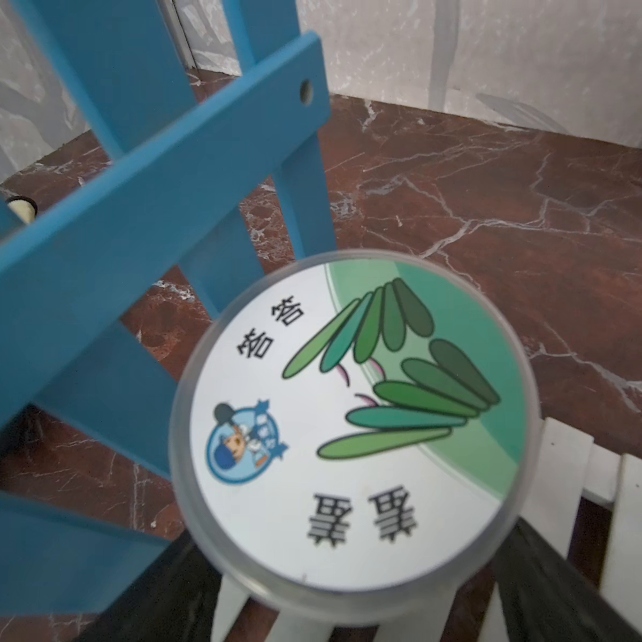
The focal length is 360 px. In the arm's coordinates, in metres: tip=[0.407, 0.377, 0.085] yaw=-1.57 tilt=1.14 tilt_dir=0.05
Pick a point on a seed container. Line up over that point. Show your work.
Seed container: pixel (353, 433)
Where the gripper would land: (359, 529)
Error right in the picture ≈ 0.003 m
Error up in the picture ≈ 0.010 m
Picture right, in the arm's axes = (cos(yaw), sin(yaw)) = (cos(-1.57), sin(-1.57)) = (0.001, -1.000)
Picture up, in the arm's axes = (-sin(yaw), cos(yaw)) = (1.000, 0.001)
Move = error right × picture right + error up × picture up = 0.003 × (0.001, -1.000) + 0.010 × (1.000, 0.001) = (0.010, -0.003) m
Goal = tip + move = (0.407, 0.377) + (0.010, -0.003) = (0.417, 0.374) m
Distance to move = √(0.010² + (-0.003)²) = 0.010 m
Lined up before moving (within 0.02 m)? 0.010 < 0.02, so yes
